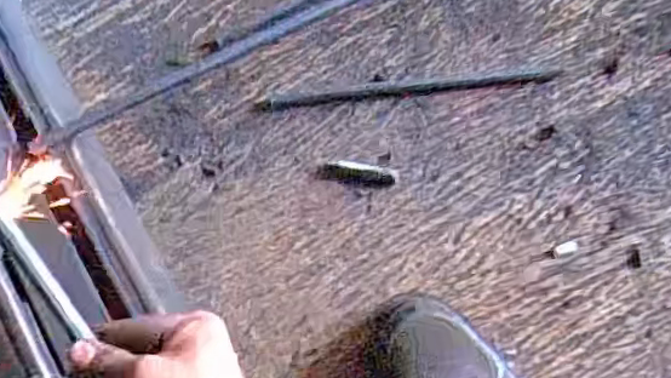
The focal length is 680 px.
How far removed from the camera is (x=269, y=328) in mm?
589

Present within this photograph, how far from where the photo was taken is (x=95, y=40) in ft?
2.187

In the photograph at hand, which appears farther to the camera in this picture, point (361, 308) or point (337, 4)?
point (337, 4)

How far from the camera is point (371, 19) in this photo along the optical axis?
66.2 cm

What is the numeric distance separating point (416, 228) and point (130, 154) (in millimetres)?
272

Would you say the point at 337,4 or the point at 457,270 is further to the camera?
the point at 337,4

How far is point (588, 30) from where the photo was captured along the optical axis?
65.8 centimetres

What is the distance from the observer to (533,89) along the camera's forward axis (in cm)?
64.5

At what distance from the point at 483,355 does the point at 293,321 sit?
0.538ft

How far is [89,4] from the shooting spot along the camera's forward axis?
678 millimetres

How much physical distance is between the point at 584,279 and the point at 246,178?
31.4cm

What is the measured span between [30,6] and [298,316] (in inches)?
15.96

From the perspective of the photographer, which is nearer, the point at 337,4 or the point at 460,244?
the point at 460,244

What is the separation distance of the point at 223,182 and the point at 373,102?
16.0cm

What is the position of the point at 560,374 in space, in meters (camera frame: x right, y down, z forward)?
(0.190, 0.157, 0.575)

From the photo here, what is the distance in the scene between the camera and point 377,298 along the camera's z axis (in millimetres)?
592

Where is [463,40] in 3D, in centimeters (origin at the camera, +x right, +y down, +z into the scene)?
(12.4, -14.4, 65.8)

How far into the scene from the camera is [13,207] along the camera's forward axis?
0.431 m

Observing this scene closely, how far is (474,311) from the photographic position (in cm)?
58.9

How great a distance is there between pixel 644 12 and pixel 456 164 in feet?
0.791

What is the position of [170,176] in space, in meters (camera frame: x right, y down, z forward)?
(-0.153, -0.012, 0.627)
